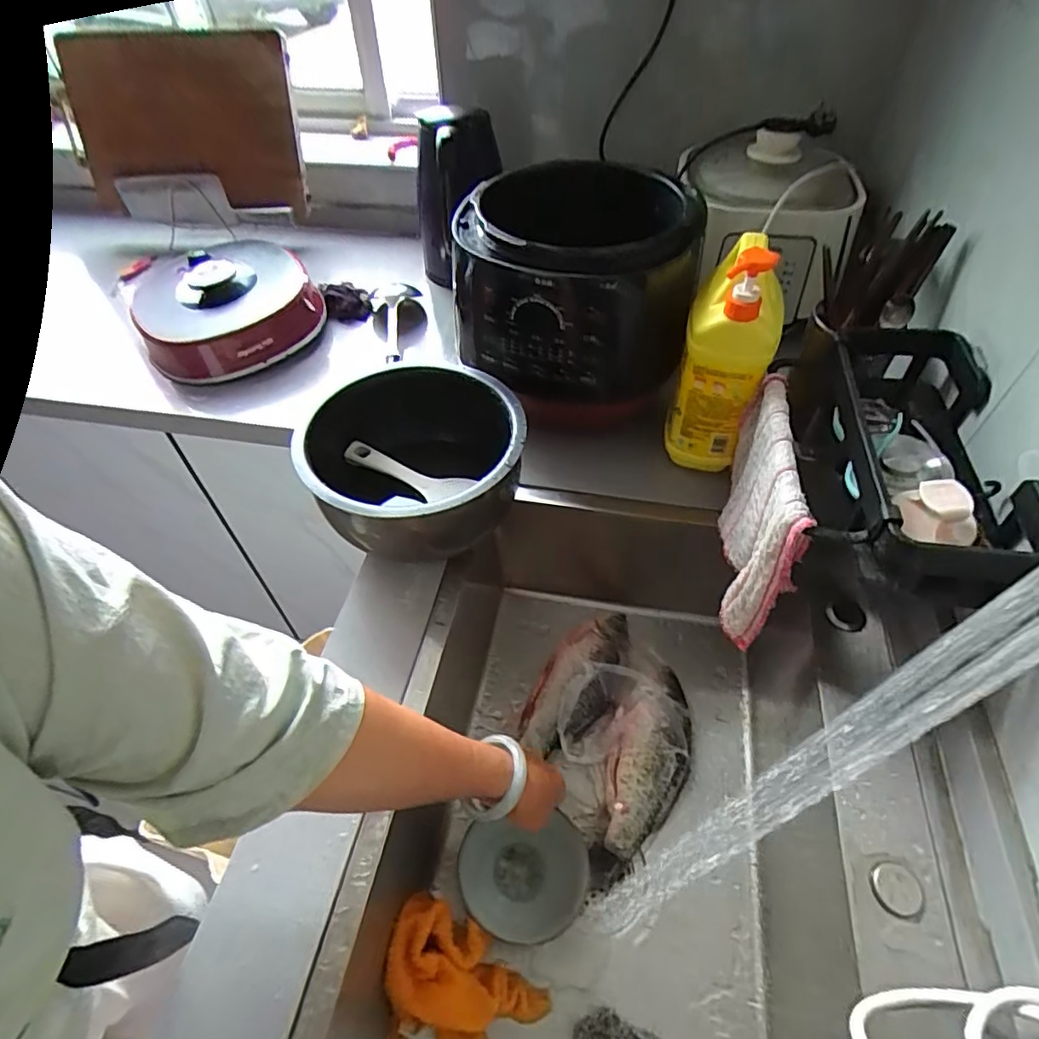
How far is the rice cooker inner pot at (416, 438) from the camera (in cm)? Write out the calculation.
Edges: (291, 455), (522, 455)
Actual size ≈ 24.7 cm
Apparent size = 522 - 291 = 231 px
Focal length ≈ 580 px
Depth = focal length · actual size / apparent size = 580 · 24.7 / 231 = 62.0 cm
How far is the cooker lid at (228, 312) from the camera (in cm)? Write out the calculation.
Edges: (138, 334), (321, 292)
Actual size ≈ 29.6 cm
Apparent size = √((321 - 138)² + (334 - 292)²) = 188 px
Depth = focal length · actual size / apparent size = 580 · 29.6 / 188 = 91.3 cm
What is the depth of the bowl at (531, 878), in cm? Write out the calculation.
Edges: (509, 820), (509, 943)
Actual size ≈ 12.4 cm
Apparent size = 943 - 820 = 123 px
Depth = focal length · actual size / apparent size = 580 · 12.4 / 123 = 58.5 cm
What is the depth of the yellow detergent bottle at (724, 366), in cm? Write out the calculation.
Edges: (756, 232), (703, 472)
Actual size ≈ 26.7 cm
Apparent size = √((756 - 703)² + (472 - 232)²) = 246 px
Depth = focal length · actual size / apparent size = 580 · 26.7 / 246 = 63.0 cm
